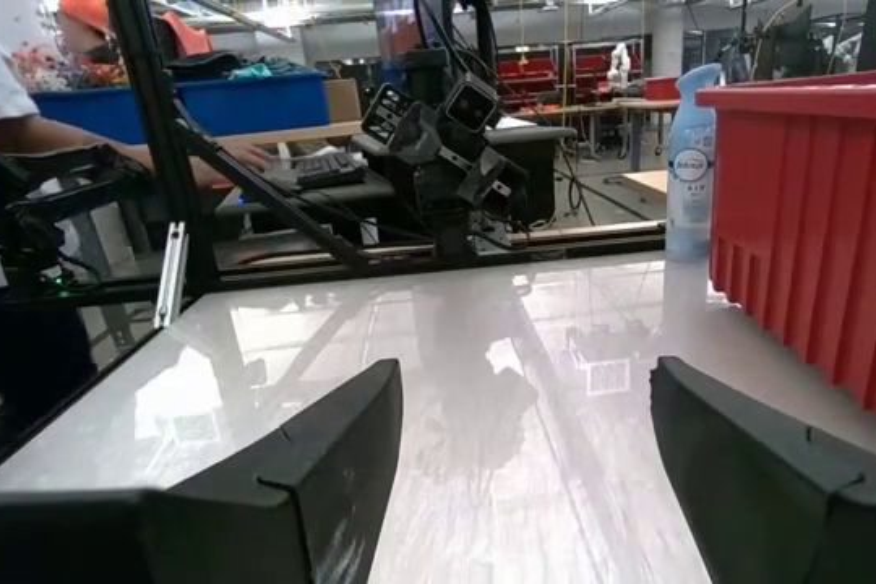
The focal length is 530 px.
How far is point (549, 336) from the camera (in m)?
0.558
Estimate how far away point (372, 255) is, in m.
0.822
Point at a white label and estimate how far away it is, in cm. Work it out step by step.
Location: (690, 187)
Opposite edges: (691, 128), (691, 227)
Span in the image = 227 - 128 = 99 px
Actual span ~ 13.5 cm
Depth = focal length * actual span / span in the image = 530 * 13.5 / 99 = 72.3 cm
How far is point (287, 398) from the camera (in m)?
0.478
